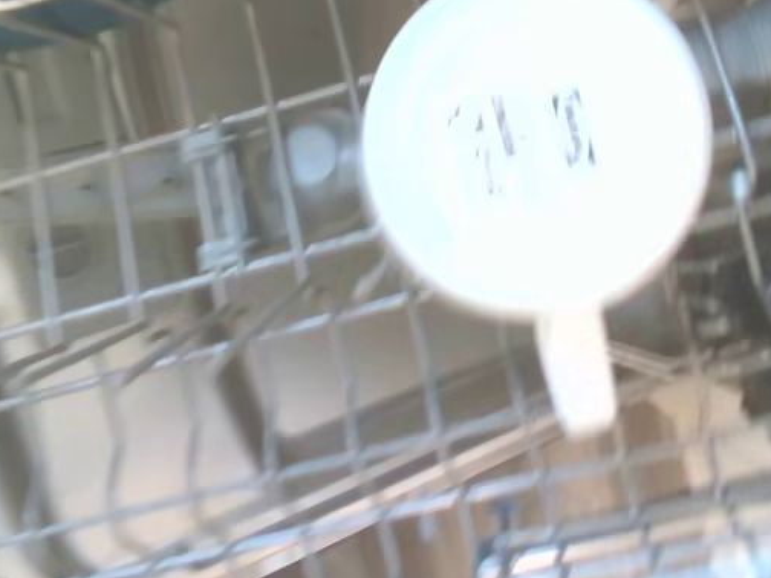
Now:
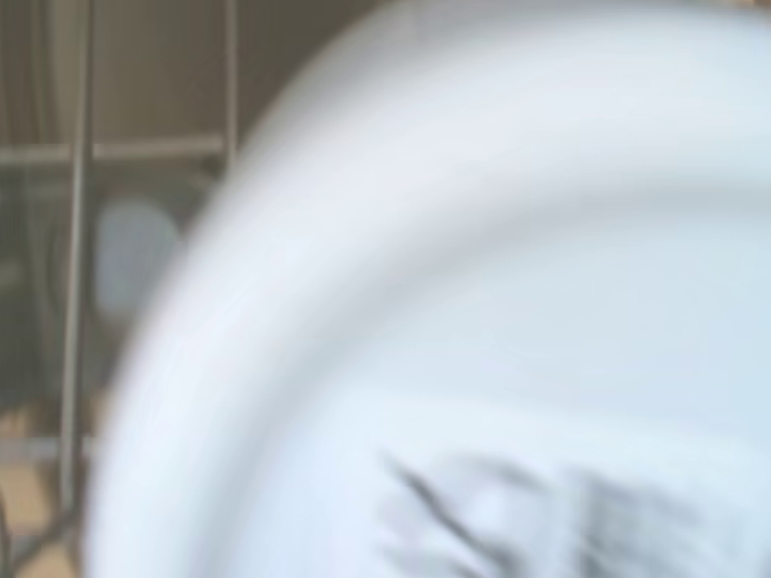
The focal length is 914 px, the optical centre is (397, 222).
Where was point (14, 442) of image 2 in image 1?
[269, 257]
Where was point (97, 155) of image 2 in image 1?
[280, 107]
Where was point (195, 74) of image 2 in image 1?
[323, 54]
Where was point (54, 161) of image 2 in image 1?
[257, 115]
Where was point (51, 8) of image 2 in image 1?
[240, 34]
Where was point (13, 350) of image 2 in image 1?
[254, 220]
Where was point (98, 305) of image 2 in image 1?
[297, 184]
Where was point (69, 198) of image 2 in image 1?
[268, 134]
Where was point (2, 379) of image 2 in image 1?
[254, 233]
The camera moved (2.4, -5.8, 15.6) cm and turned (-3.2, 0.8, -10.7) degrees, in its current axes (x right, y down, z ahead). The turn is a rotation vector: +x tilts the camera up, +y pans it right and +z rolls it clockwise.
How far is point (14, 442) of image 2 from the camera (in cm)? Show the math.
Match in image 1: (269, 257)
Lens distortion: small
Without the rotation = (269, 257) rotated by (3.2, -0.8, 10.7) degrees = (256, 181)
Shift in y = 181 - 442 = -261 px
Pixels from centre = 181 - 222 = -41 px
Depth = (focal length * move down - pixels from centre * move ahead) / shift = (914 * (-5.8) - (-41) * 15.6) / (-261) = (-5301.2 - (-639.6)) / (-261) = -4661.6 / (-261) = 17.9 cm
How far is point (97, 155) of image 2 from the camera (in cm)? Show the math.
Match in image 1: (280, 107)
Lens distortion: small
Without the rotation = (280, 107) rotated by (3.2, -0.8, 10.7) degrees = (294, 34)
Shift in x = 294 - 97 = 197 px
Pixels from centre = 294 - 397 = -103 px
Depth = (focal length * move right - pixels from centre * move ahead) / shift = (914 * 2.4 - (-103) * 15.6) / 197 = (2193.6 - (-1606.8)) / 197 = 3800.4 / 197 = 19.3 cm
